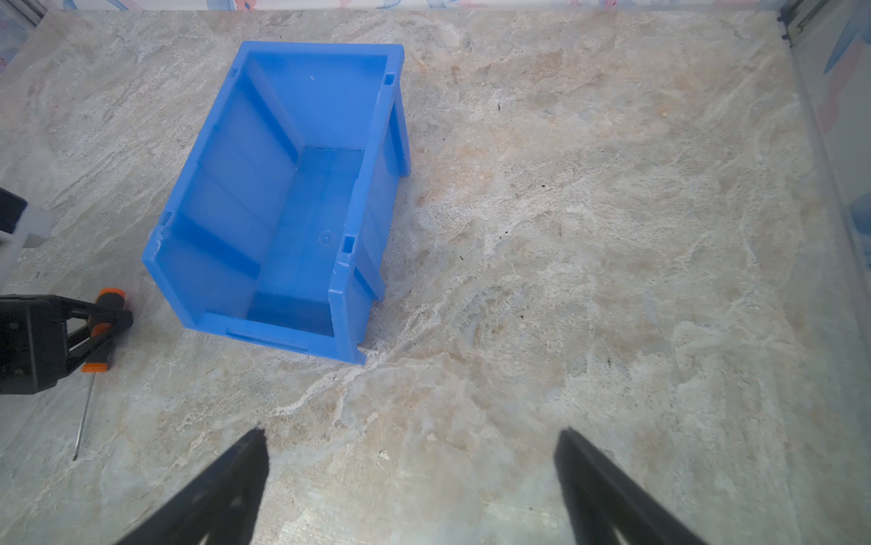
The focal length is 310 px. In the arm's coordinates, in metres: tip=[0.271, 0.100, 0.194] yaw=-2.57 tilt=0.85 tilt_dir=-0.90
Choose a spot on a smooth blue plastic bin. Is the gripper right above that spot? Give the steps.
Smooth blue plastic bin: pixel (261, 258)
Going straight down, the gripper lands at: (434, 416)
Error right in the image ~ -0.179 m
Error up in the image ~ 0.145 m
Image right, in the arm's axes = (cos(yaw), sin(yaw)) = (cos(-2.57), sin(-2.57)) = (-0.841, -0.541)
Image up, in the arm's axes = (-sin(yaw), cos(yaw)) = (0.541, -0.841)
Move = error right * image right + error up * image up = -0.179 * (-0.841, -0.541) + 0.145 * (0.541, -0.841) = (0.229, -0.025) m
Goal = tip + move = (0.271, 0.100) + (0.229, -0.025) = (0.500, 0.075) m
Length of the move = sqrt(0.229**2 + (-0.025)**2) = 0.230 m
Lined up (within 0.02 m)? 0.230 >= 0.02, so no
